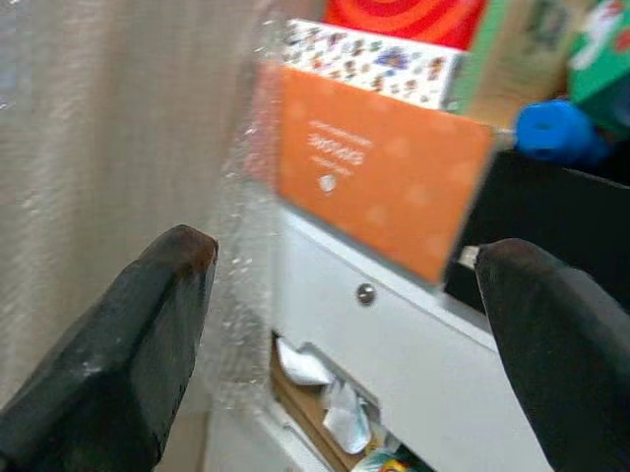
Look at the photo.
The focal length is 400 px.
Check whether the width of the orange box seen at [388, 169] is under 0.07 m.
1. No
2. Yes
1.
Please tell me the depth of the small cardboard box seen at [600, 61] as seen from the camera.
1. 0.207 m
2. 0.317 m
2.
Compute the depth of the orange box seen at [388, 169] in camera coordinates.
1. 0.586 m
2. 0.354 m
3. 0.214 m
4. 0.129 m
2.
